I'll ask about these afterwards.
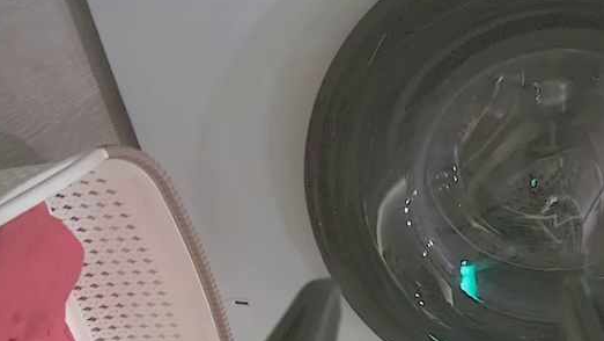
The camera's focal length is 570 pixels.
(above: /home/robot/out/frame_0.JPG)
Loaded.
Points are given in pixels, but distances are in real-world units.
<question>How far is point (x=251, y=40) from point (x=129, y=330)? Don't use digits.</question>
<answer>Twelve inches.</answer>
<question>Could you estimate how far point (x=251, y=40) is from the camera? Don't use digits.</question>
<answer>Twenty-three inches.</answer>
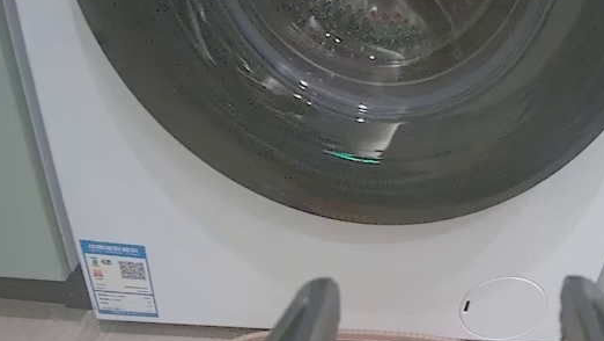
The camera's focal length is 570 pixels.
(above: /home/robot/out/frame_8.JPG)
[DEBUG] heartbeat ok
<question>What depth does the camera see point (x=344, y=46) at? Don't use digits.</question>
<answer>Twenty-two inches.</answer>
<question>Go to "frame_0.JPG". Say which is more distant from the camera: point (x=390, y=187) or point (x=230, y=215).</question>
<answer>Point (x=230, y=215).</answer>
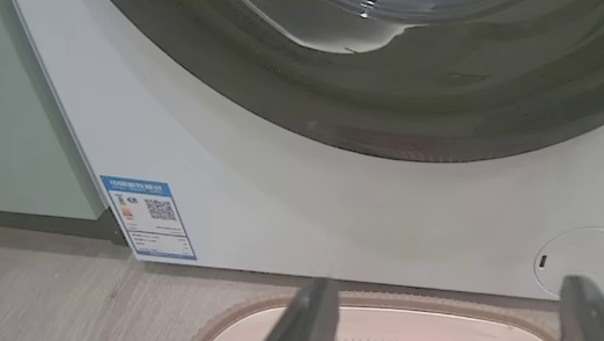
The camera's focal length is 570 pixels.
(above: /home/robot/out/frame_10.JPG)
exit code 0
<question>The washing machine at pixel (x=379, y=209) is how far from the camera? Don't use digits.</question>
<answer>Twenty-one inches.</answer>
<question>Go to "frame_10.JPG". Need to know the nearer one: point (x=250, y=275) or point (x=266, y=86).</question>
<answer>Point (x=266, y=86).</answer>
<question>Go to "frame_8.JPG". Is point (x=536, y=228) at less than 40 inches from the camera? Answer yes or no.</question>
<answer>Yes.</answer>
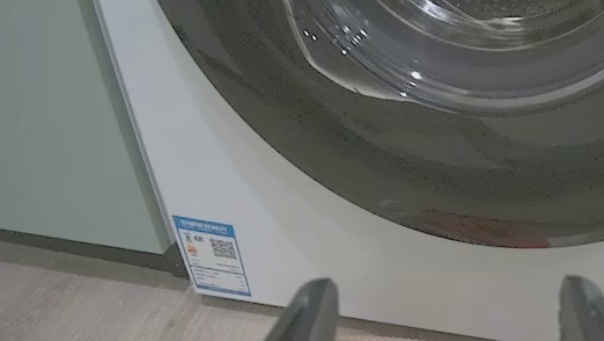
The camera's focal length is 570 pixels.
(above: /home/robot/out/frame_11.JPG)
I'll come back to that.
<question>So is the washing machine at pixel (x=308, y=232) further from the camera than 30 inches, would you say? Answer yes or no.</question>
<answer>No.</answer>
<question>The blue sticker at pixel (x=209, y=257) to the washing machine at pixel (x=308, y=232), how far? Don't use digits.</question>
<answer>Five inches.</answer>
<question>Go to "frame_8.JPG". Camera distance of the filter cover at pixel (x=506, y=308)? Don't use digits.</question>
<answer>Twenty-six inches.</answer>
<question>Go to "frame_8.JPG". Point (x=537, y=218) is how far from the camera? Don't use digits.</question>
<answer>Twenty-three inches.</answer>
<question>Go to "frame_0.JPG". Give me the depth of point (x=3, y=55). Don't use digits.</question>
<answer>Twenty-four inches.</answer>
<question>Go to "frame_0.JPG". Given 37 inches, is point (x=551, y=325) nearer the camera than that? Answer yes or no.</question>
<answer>Yes.</answer>
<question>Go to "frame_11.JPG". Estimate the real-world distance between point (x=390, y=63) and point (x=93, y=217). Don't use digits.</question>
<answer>Fifteen inches.</answer>
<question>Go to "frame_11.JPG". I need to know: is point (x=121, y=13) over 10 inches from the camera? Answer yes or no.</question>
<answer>Yes.</answer>
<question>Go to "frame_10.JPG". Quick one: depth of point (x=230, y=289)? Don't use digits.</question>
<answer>Twenty-six inches.</answer>
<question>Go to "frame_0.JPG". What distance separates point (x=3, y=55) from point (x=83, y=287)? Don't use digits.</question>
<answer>Nine inches.</answer>
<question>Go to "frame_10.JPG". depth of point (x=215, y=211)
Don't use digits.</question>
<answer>Twenty-four inches.</answer>
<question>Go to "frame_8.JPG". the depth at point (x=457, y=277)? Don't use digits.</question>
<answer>Twenty-five inches.</answer>
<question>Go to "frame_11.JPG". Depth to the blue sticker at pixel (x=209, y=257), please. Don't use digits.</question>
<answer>Twenty-six inches.</answer>
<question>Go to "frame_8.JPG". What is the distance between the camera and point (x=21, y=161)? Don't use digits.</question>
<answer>Twenty-five inches.</answer>
